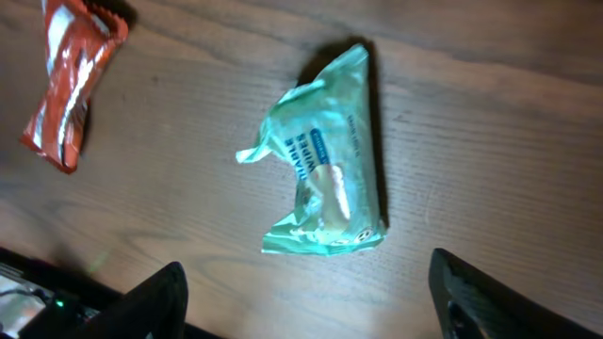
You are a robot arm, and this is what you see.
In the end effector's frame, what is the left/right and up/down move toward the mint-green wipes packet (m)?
0.007 to the right / 0.028 up

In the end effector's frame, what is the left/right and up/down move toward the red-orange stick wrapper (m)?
0.124 to the left / 0.070 up

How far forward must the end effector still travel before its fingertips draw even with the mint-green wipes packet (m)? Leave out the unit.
0.067

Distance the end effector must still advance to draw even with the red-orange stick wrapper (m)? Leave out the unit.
0.121

